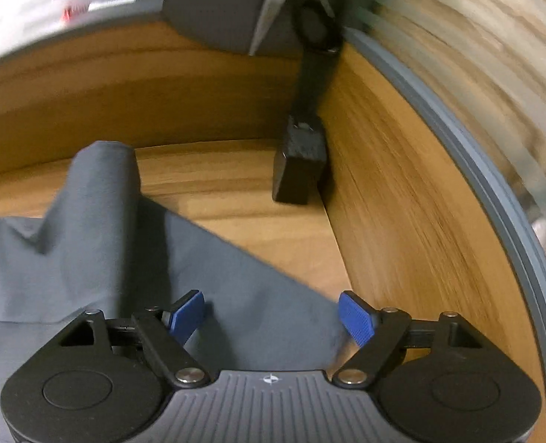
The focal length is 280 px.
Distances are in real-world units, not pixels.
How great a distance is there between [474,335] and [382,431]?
55 mm

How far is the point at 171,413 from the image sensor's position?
0.042m

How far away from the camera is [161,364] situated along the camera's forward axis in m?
0.060

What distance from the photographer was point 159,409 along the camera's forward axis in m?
0.043

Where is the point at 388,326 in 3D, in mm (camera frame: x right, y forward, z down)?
(38, 80, 34)

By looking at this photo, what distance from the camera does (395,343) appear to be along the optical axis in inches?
2.72

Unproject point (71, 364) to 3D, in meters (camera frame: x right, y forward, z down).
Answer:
(-0.053, 0.050, 0.036)

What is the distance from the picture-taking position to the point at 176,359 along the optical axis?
0.204ft

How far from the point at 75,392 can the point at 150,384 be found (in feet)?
0.063

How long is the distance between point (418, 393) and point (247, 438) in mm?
38

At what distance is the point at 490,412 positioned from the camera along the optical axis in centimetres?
3.3

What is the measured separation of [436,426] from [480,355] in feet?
0.109

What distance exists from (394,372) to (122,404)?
0.062m

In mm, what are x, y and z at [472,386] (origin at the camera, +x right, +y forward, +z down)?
(46, 43, 38)

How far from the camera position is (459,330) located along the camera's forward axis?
74 millimetres

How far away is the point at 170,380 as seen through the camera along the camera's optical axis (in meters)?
0.054

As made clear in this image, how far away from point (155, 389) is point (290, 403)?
0.097 ft

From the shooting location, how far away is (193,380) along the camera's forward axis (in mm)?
53
